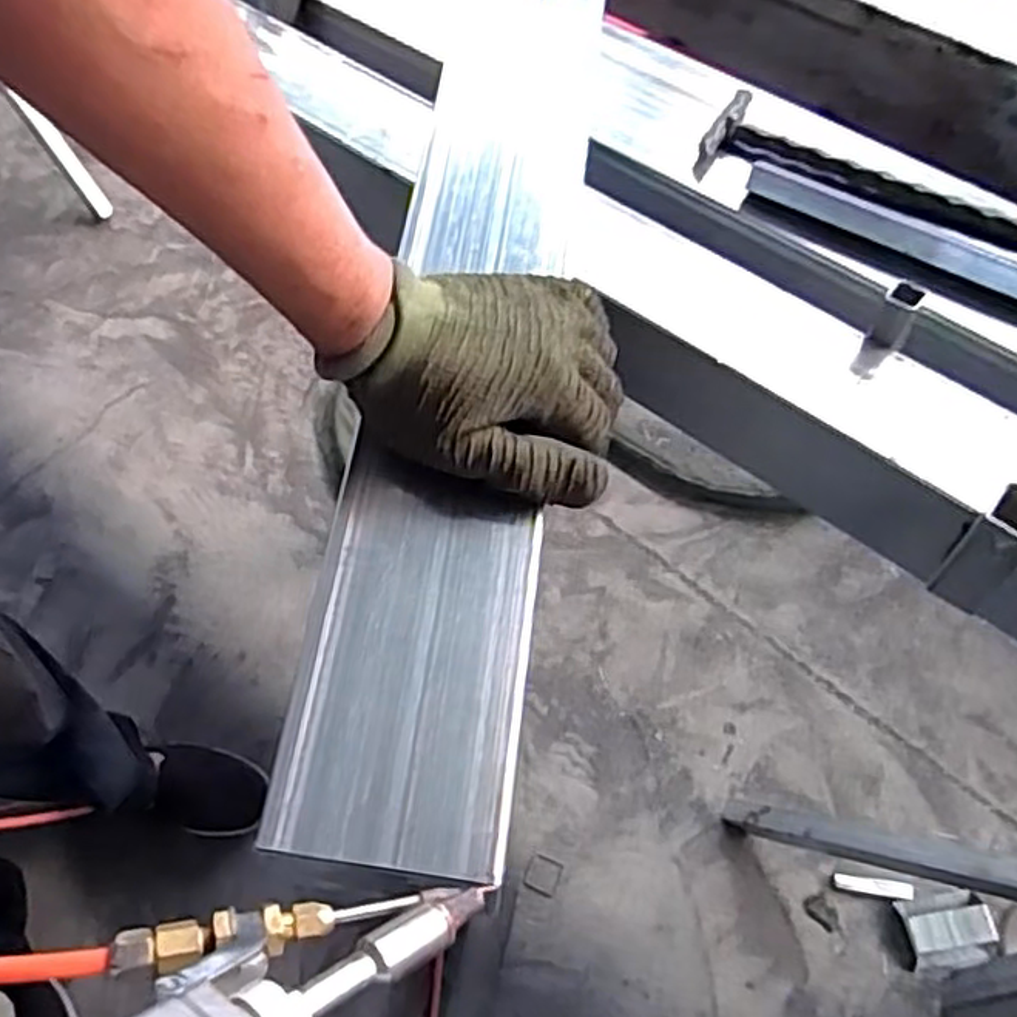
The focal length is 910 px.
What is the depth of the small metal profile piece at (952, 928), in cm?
107.6
